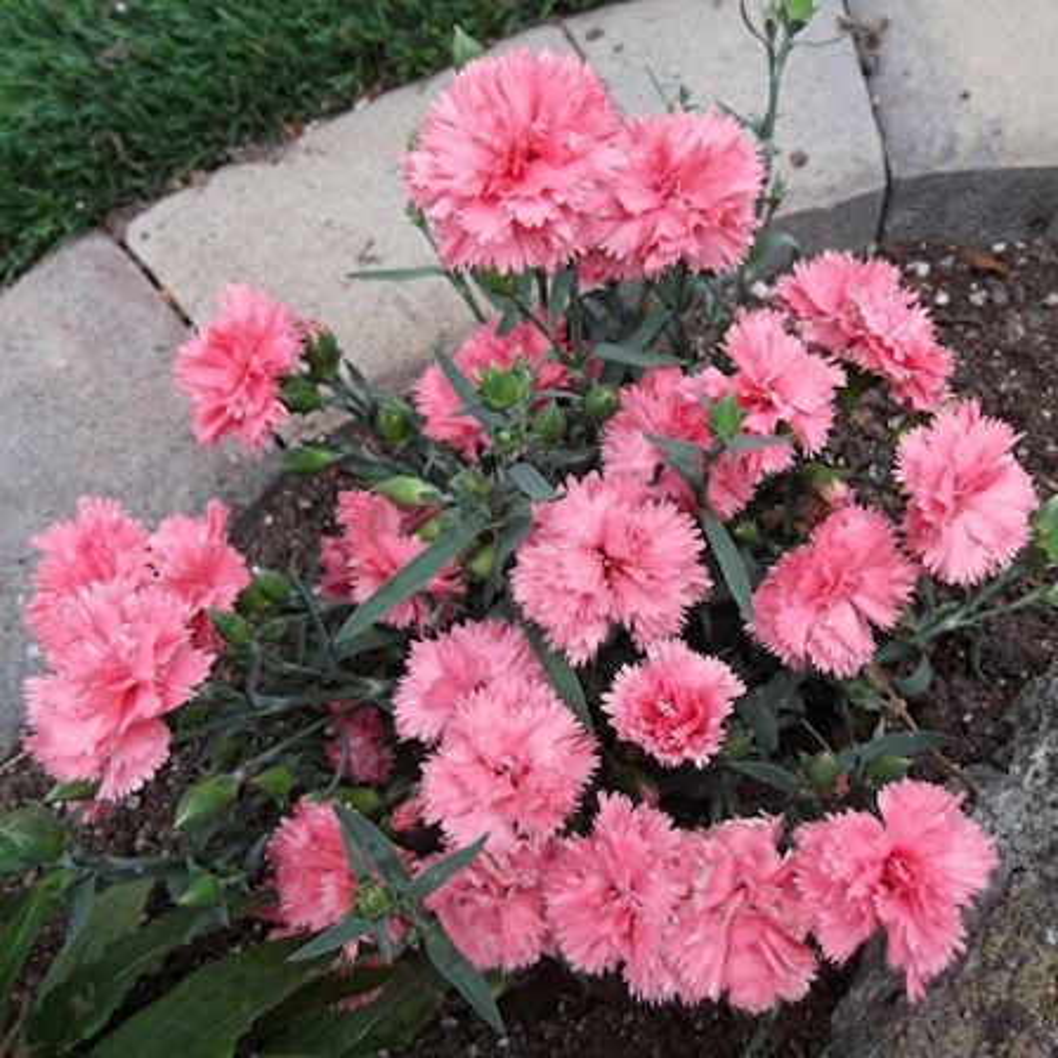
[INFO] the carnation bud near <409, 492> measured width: 0.9 centimetres
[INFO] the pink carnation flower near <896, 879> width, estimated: 5.0 centimetres
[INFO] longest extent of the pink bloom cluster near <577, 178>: 9.1 centimetres
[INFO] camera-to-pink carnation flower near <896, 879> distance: 52.0 centimetres
